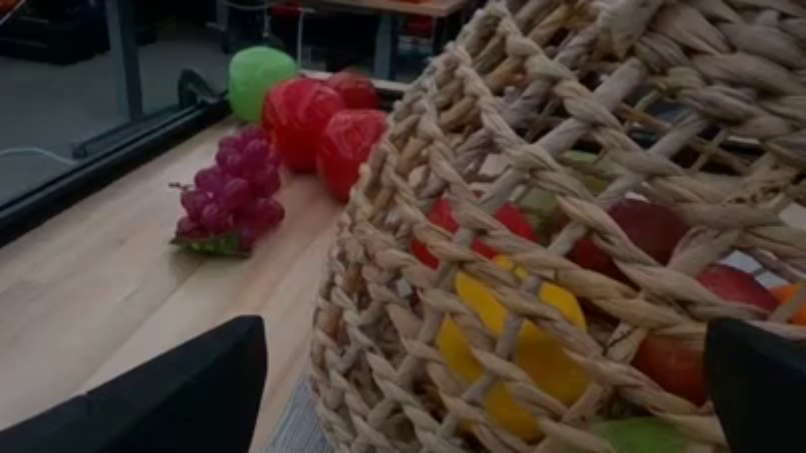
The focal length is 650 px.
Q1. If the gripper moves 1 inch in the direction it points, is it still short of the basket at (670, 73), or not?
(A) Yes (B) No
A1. A

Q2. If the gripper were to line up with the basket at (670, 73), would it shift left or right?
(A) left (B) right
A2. B

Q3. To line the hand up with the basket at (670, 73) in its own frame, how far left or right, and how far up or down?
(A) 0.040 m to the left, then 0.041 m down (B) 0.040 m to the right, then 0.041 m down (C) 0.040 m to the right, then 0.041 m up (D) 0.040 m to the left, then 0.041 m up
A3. C

